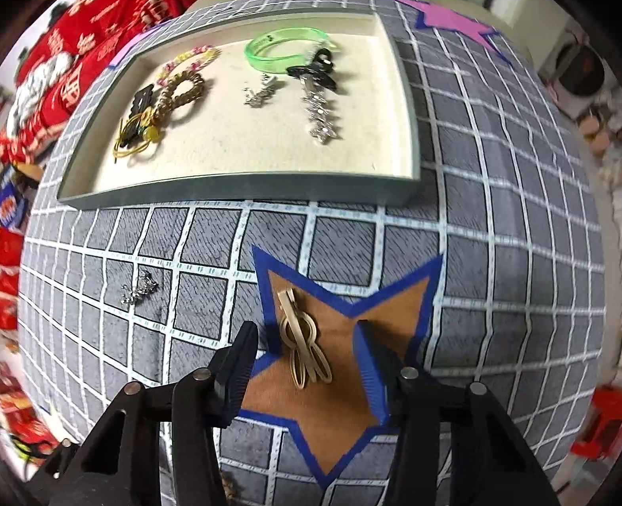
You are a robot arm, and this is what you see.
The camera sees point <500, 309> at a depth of 0.118m.
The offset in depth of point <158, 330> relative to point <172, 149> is -0.024m.
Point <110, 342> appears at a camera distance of 0.133m.
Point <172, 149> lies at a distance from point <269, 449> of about 0.222m.
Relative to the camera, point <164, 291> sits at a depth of 0.137m.
